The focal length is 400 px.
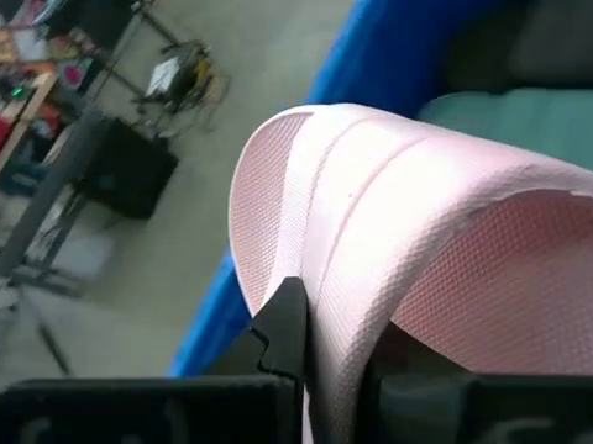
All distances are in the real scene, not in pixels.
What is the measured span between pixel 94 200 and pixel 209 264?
838 millimetres

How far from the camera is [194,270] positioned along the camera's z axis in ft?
6.730

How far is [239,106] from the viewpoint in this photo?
2473 millimetres

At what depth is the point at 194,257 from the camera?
2099mm

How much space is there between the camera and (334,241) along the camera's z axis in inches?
3.67

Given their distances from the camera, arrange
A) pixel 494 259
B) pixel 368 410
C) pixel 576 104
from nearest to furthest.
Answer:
pixel 368 410 → pixel 494 259 → pixel 576 104

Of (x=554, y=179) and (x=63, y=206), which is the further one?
(x=63, y=206)

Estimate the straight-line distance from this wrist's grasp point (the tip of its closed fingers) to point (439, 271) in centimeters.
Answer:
4.4

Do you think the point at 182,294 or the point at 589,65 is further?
the point at 182,294

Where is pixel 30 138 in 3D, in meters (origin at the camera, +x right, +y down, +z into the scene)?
(-1.562, -0.490, 2.242)

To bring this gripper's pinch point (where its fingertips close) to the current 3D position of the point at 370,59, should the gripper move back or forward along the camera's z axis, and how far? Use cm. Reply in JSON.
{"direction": "forward", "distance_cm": 20.2}

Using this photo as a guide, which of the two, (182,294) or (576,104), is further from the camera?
(182,294)

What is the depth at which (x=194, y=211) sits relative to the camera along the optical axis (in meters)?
2.282

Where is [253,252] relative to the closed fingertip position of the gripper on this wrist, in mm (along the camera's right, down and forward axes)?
(-21, -8, 48)

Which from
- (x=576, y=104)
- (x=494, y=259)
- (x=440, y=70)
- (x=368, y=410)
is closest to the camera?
(x=368, y=410)

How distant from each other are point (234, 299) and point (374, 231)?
0.200 meters

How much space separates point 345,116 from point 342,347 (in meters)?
0.082

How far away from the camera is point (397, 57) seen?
1.082ft

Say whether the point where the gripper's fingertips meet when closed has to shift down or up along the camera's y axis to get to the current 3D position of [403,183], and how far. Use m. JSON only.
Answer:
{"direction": "up", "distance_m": 0.028}

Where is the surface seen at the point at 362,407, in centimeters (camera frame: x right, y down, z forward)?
(1.1, 3.0, 6.6)

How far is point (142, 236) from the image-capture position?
2511 millimetres

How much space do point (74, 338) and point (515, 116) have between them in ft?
9.257

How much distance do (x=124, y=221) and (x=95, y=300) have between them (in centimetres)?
57.0

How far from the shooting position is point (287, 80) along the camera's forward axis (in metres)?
2.273

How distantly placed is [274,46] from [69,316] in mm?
2269

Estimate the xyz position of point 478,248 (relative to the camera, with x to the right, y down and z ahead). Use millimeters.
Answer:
(54, 8, 122)

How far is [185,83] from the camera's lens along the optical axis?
2.785 m
